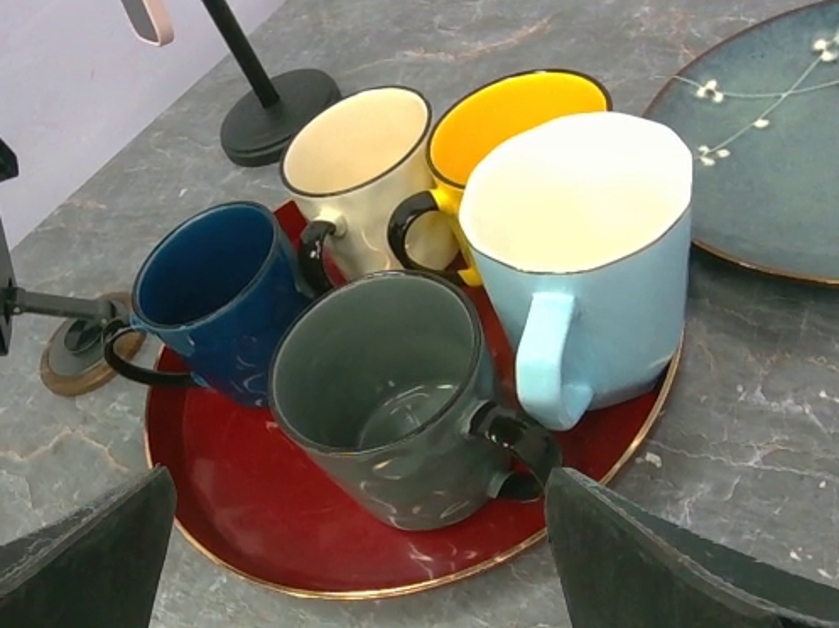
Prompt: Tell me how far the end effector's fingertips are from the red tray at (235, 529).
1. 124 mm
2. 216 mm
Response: 2.

